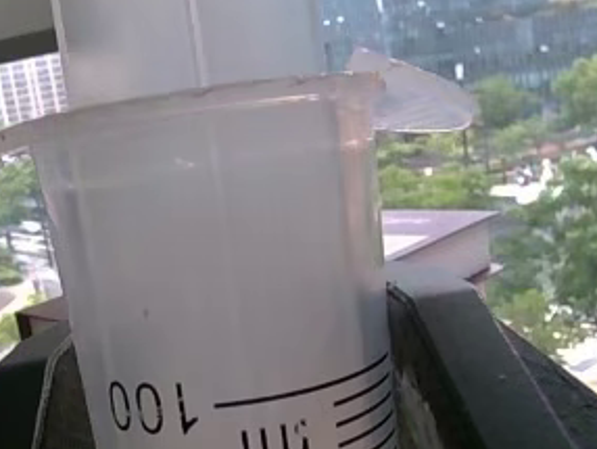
- Distance of pixel (84, 42) from the lens in centimeters? Digits only.
= 8.2
- What is the Euclidean distance between pixel (211, 406) and pixel (266, 95) in centimeters? Digits only.
= 3.0
- How far is pixel (305, 255) to pixel (241, 414) in centimeters? Digits only.
= 1.6
- depth of pixel (314, 418)
I need it in centimeters. Digits only.
= 8.1
- How far does the camera sit from pixel (211, 406) in centimeters? Digits only.
= 7.8
